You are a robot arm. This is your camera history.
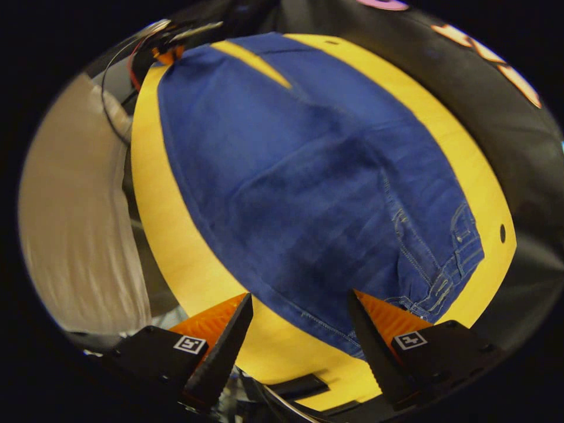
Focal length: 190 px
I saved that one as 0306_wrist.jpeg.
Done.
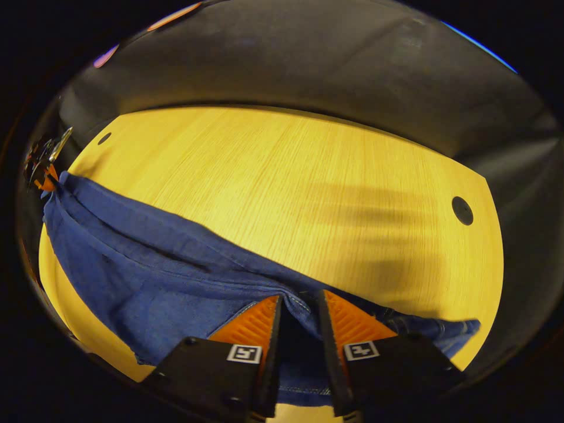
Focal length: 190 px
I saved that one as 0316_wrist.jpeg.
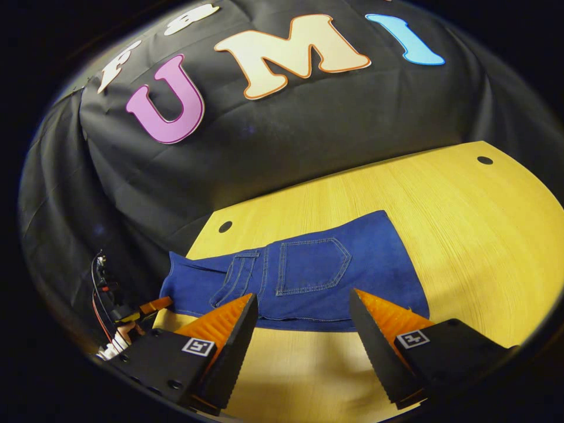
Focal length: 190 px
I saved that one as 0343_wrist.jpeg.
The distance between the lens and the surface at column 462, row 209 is 250 mm.
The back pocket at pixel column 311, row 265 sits 301 mm from the camera.
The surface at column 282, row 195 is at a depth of 632 mm.
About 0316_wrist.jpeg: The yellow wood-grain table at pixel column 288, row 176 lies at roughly 209 mm from the camera.
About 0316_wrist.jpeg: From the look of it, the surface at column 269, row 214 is 189 mm from the camera.
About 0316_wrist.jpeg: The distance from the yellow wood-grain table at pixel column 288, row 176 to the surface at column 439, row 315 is 262 mm.
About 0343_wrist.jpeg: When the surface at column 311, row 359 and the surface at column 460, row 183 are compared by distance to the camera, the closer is the surface at column 311, row 359.
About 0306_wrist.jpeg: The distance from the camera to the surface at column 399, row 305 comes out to 168 mm.
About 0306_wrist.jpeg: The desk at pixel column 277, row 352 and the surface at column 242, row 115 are 348 mm apart.
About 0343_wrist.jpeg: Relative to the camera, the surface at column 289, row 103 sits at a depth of 437 mm.
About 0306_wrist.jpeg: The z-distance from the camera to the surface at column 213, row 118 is 223 mm.
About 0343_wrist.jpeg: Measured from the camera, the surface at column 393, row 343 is 61 mm away.
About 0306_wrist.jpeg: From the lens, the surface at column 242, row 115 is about 223 mm away.
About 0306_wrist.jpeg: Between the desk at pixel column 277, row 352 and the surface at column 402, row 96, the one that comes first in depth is the desk at pixel column 277, row 352.
